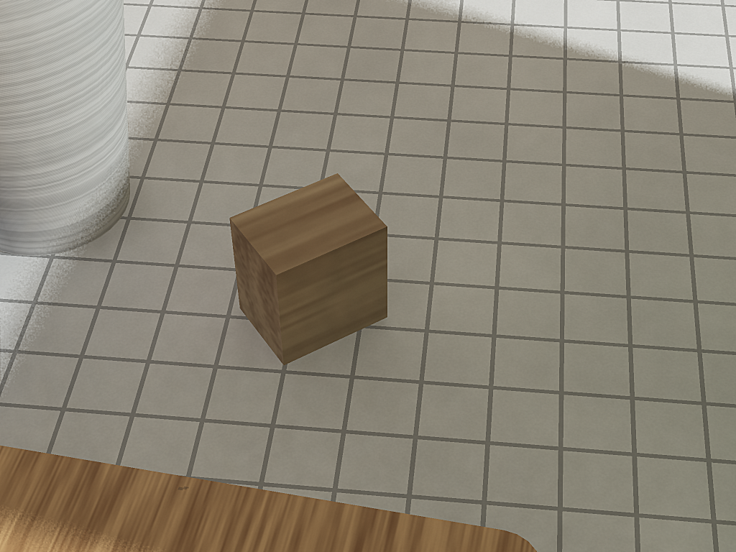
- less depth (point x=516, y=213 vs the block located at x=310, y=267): the block located at x=310, y=267
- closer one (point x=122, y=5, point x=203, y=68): point x=122, y=5
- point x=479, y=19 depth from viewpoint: 49.2 cm
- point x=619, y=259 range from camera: 40.4 cm
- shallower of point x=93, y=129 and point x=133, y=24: point x=93, y=129
